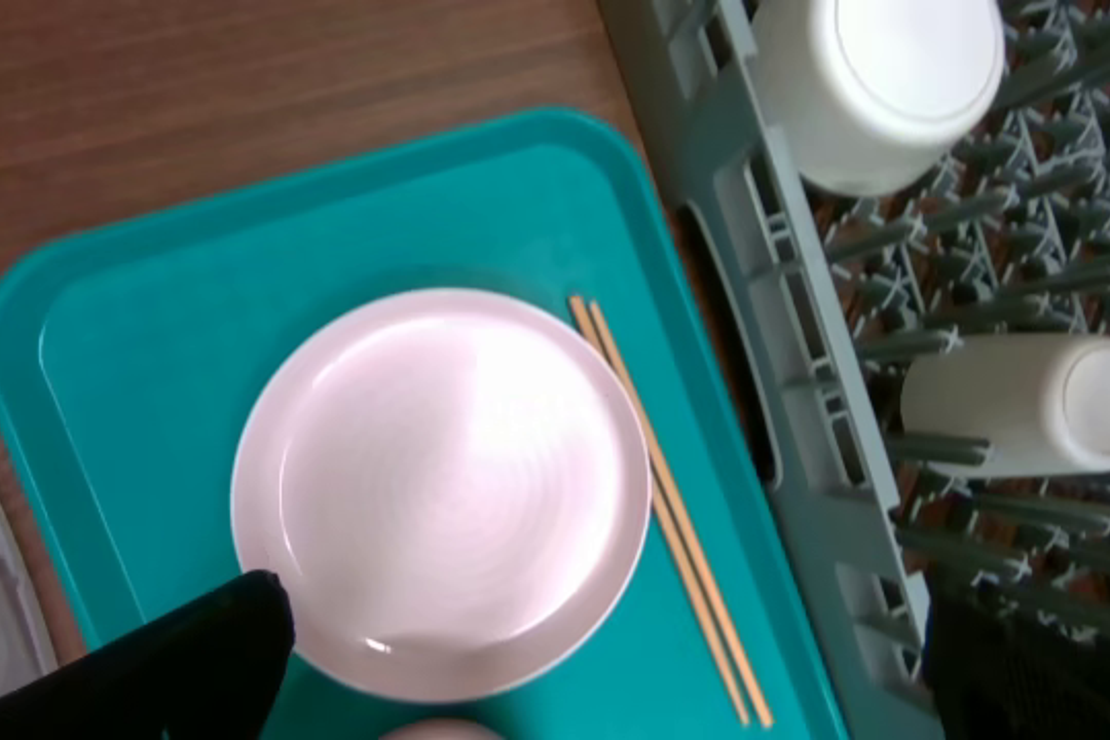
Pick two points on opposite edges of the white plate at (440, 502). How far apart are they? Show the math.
Actual span: about 18.6 cm
Edges: (331, 325), (556, 662)
Span in the image = sqrt((556 - 331)^2 + (662 - 325)^2) = 405 px
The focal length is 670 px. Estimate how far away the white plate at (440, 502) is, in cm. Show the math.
Distance = focal length * actual span / span in the image = 670 * 18.6 / 405 = 30.8 cm
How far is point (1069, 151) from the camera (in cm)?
39.6
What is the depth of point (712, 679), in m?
0.349
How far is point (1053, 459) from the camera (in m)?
0.276
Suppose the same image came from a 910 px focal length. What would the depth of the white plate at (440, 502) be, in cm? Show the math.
Distance = focal length * actual span / span in the image = 910 * 18.6 / 405 = 41.8 cm
